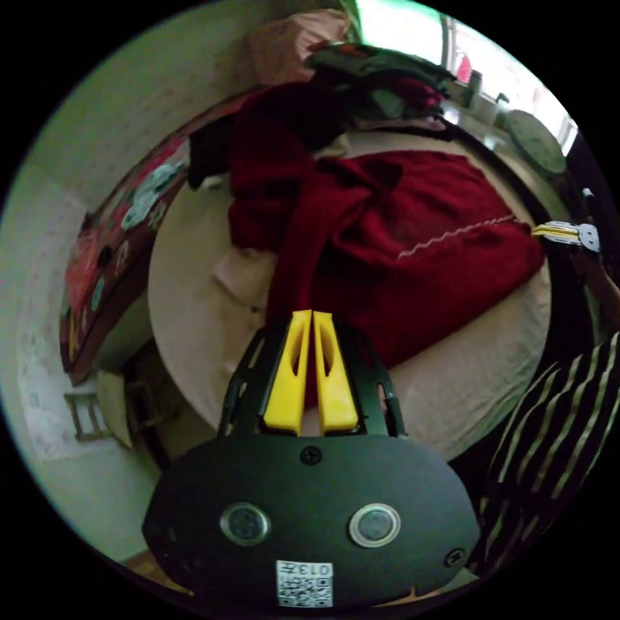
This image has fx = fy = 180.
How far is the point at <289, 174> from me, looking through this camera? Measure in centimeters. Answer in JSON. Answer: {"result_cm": 25.3}
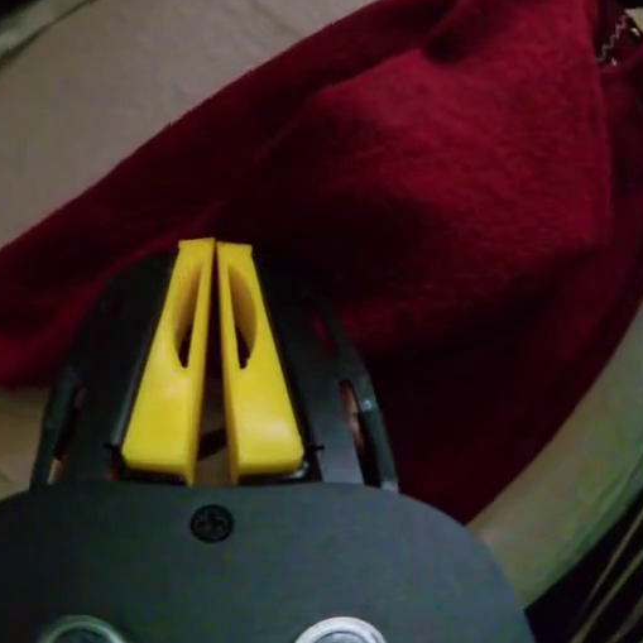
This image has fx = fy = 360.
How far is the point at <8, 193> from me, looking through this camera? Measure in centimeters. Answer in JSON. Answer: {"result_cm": 14.9}
